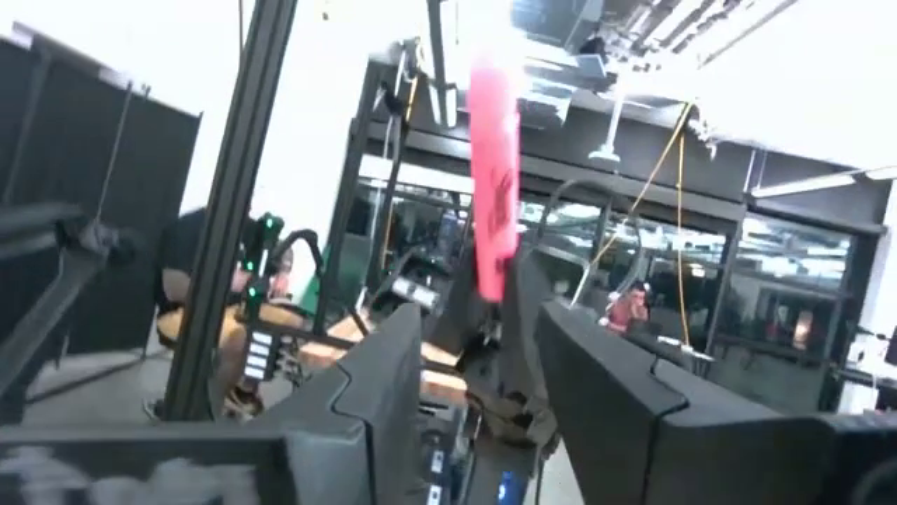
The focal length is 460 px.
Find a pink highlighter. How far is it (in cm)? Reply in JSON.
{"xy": [491, 96], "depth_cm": 15.2}
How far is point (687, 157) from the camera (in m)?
4.425
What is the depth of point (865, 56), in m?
2.795
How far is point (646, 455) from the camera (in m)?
0.062
